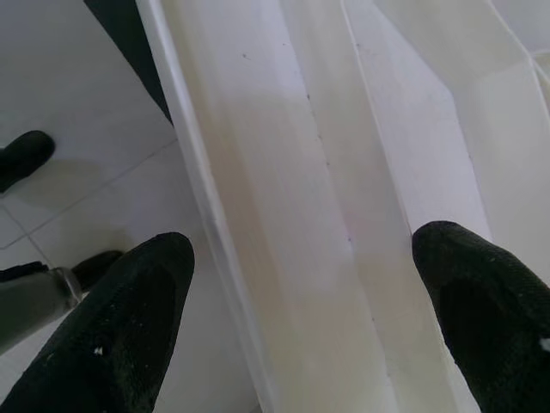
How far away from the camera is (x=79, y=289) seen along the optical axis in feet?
1.603

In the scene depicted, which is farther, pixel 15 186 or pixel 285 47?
pixel 15 186

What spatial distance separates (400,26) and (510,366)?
0.218 meters

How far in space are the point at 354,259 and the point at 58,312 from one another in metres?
0.423

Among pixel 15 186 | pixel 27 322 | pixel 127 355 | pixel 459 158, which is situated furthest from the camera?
pixel 15 186

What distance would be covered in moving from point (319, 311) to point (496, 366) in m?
0.088

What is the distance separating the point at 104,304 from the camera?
6.5 centimetres

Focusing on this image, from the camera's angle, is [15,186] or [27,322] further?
[15,186]

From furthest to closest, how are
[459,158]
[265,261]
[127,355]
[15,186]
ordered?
[15,186] → [459,158] → [265,261] → [127,355]

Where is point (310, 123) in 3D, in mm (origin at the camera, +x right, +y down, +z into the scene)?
(17, -40, 171)

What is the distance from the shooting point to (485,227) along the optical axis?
22.4 cm

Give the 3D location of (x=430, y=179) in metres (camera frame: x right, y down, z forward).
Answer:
(0.091, -0.015, 0.205)

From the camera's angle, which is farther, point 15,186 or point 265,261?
point 15,186

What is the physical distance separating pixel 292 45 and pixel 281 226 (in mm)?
92

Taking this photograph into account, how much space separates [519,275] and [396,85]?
16.2cm

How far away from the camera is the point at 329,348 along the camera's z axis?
148 mm

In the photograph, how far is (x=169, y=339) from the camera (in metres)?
0.084

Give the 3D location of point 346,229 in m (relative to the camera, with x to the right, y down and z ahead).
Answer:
(0.033, 0.011, 0.164)

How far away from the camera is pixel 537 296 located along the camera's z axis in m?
0.062

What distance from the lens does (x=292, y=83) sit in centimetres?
17.1

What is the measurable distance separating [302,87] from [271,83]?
0.018 m

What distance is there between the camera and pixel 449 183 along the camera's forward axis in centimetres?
21.4

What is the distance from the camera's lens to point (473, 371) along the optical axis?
7.3cm
